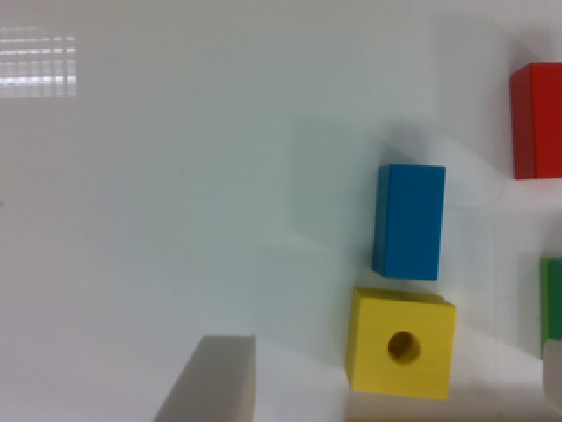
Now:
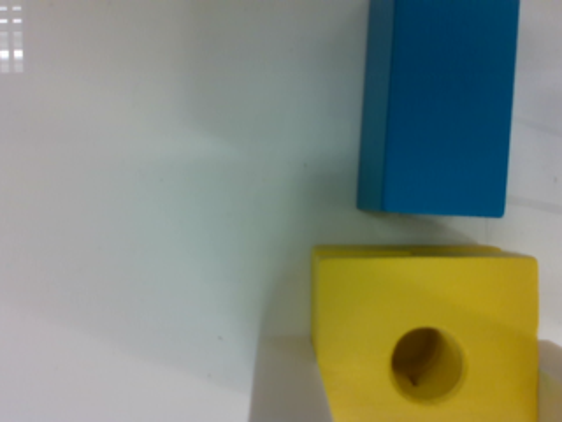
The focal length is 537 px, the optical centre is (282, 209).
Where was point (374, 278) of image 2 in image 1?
[379, 307]
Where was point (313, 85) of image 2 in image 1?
[351, 210]
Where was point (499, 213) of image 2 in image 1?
[435, 279]
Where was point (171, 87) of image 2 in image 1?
[282, 211]
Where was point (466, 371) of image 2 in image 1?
[419, 348]
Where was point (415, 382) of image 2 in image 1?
[397, 355]
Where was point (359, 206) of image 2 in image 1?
[373, 269]
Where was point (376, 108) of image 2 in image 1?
[381, 227]
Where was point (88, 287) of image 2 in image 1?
[242, 306]
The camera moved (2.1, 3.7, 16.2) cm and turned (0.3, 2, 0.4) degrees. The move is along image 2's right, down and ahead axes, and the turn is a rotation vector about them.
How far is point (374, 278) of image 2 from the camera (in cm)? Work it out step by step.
Same point in image 1: (379, 307)
Lens distortion: small
Corrected for the turn = (379, 307) rotated by (-0.3, -2, -0.4) degrees = (361, 309)
Parallax in y = 309 - 278 = 31 px
Pixels from centre = 309 - 209 = 100 px
Depth = (focal length × move down - pixels from centre × move ahead) / parallax = (537 × 3.7 - 100 × 16.2) / 31 = (1986.9 - 1620) / 31 = 366.9 / 31 = 11.8 cm
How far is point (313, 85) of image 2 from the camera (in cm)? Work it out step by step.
Same point in image 1: (351, 210)
Lens distortion: small
Corrected for the turn = (351, 210) rotated by (-0.3, -2, -0.4) degrees = (332, 212)
Parallax in y = 212 - 85 = 127 px
Pixels from centre = 212 - 209 = 3 px
Depth = (focal length × move down - pixels from centre × move ahead) / parallax = (537 × 3.7 - 3 × 16.2) / 127 = (1986.9 - 48.6) / 127 = 1938.3 / 127 = 15.3 cm
